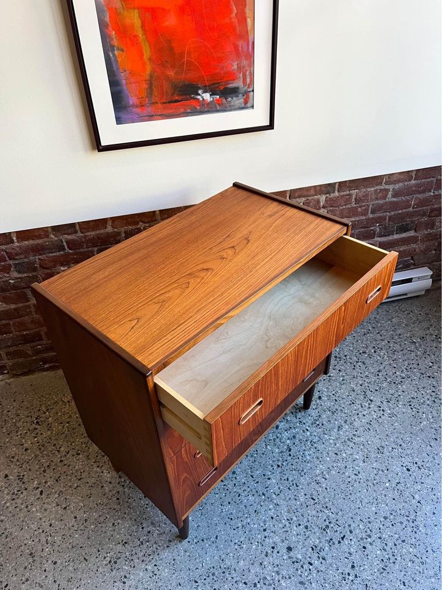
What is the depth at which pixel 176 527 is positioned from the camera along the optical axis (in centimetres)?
126

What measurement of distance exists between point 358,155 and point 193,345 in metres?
1.18

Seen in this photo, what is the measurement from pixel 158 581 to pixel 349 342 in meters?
1.16

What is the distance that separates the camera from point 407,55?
5.05ft

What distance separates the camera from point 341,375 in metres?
1.78

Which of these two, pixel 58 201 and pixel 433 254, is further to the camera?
pixel 433 254

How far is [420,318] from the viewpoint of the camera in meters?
2.01

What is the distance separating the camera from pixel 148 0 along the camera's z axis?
116cm

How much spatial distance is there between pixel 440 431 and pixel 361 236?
0.85 meters

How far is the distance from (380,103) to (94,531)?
5.70ft

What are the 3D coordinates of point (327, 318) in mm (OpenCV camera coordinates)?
(240, 53, 991)

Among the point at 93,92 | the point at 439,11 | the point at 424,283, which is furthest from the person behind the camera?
the point at 424,283

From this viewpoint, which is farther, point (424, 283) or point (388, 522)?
point (424, 283)

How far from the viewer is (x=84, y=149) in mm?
1338

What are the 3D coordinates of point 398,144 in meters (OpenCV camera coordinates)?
(0.70, -0.59, 1.74)

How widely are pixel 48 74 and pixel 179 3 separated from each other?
0.40 metres

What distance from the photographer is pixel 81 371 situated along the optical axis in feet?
3.57

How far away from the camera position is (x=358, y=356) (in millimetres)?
1844

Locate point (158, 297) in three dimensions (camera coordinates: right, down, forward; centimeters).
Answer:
(-14, 1, 101)

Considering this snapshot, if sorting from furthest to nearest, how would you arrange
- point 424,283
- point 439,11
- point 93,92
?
1. point 424,283
2. point 439,11
3. point 93,92

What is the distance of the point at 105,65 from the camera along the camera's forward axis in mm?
1215

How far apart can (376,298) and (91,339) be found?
741 millimetres

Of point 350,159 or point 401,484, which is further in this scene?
point 350,159
